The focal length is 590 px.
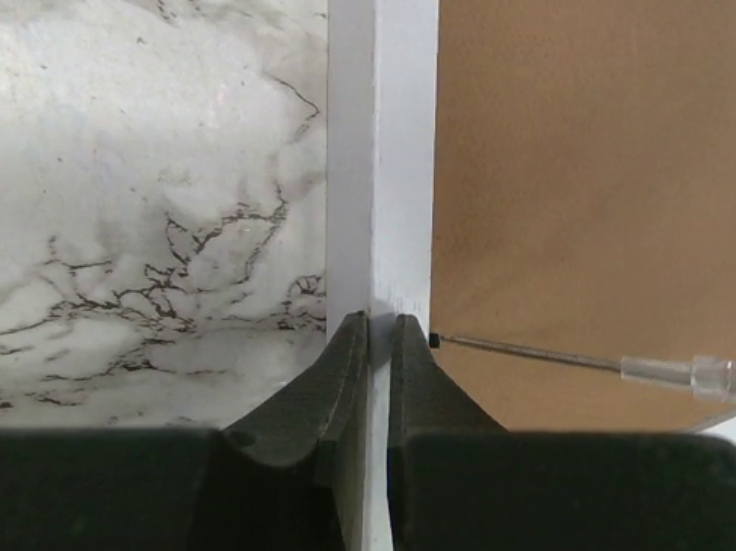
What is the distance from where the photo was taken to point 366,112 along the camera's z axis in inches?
5.59

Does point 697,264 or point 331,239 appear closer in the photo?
point 331,239

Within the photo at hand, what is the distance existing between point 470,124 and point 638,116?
73 millimetres

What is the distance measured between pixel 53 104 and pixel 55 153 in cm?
1.0

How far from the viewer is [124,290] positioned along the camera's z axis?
142 millimetres

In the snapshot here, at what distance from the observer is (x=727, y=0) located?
8.16 inches

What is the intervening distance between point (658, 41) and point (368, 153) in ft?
0.408

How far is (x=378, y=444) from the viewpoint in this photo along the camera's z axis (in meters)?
0.166

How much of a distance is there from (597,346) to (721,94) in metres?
0.110

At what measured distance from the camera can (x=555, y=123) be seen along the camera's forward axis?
18.6 centimetres

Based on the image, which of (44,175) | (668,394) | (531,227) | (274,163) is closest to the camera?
(44,175)

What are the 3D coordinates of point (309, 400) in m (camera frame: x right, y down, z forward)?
(-0.009, 0.019, 0.092)

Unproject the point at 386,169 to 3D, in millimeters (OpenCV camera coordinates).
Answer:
(5, -26, 143)

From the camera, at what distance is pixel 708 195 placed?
0.779 feet

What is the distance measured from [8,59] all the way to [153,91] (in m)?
0.028

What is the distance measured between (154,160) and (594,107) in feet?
0.456

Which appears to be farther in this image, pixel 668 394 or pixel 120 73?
pixel 668 394

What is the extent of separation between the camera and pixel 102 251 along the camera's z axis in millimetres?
138

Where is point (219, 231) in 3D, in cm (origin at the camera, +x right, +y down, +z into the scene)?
(-3.7, -1.1, 15.1)

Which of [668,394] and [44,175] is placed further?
[668,394]

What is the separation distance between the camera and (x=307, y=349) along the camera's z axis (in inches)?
6.65

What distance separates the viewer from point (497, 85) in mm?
173

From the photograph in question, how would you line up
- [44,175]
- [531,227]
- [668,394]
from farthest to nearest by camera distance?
1. [668,394]
2. [531,227]
3. [44,175]
